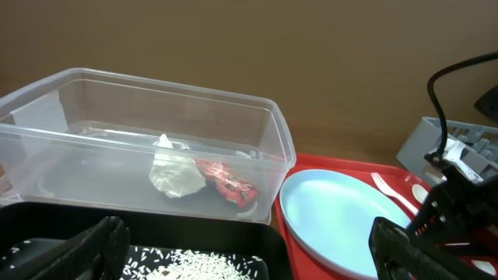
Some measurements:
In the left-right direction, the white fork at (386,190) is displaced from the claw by 23.3cm right.
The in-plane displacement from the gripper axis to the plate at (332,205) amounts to 12.2cm right and 17.7cm down.
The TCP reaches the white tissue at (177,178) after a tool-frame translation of 7.7cm left, 8.2cm down and 15.2cm forward.
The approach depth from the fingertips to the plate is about 22.1cm.
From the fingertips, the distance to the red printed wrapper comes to 18.6cm.
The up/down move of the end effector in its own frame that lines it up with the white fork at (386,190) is 19.2cm down.
